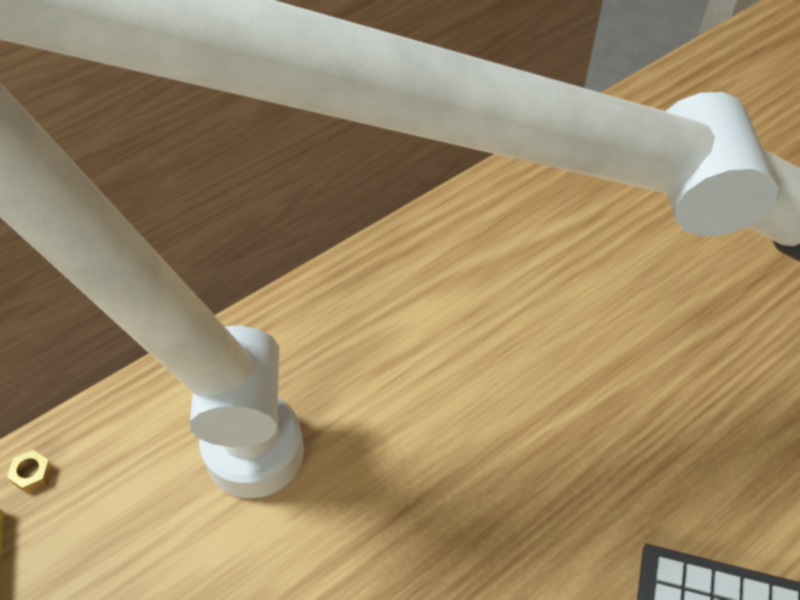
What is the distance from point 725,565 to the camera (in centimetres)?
61.3

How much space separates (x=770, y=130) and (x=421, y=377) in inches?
17.75

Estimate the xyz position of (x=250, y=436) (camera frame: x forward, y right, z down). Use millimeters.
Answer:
(588, -98, 90)

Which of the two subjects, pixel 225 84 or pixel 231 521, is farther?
pixel 231 521

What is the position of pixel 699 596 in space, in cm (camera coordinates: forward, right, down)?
(59.8, 20.1, 19.9)

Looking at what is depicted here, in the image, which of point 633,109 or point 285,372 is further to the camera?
point 285,372

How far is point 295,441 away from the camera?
64.6cm

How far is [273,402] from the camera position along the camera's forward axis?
579 millimetres

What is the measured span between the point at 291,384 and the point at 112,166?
40.7cm

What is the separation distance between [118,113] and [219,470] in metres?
0.466

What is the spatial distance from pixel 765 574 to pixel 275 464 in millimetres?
346

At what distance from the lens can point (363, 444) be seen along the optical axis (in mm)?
682

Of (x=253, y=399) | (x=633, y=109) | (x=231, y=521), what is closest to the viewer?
(x=633, y=109)

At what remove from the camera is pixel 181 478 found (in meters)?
0.665

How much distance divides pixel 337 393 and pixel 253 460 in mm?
99

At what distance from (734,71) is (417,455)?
0.556 meters

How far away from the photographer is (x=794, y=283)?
2.536 feet

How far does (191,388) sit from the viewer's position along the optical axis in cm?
55.8

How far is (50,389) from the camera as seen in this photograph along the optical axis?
1.155 meters

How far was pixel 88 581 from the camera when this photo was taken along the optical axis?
2.034 feet

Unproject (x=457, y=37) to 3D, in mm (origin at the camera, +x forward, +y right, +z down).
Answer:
(1202, 77, -354)

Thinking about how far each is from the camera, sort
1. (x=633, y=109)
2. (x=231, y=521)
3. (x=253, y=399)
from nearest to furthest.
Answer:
1. (x=633, y=109)
2. (x=253, y=399)
3. (x=231, y=521)
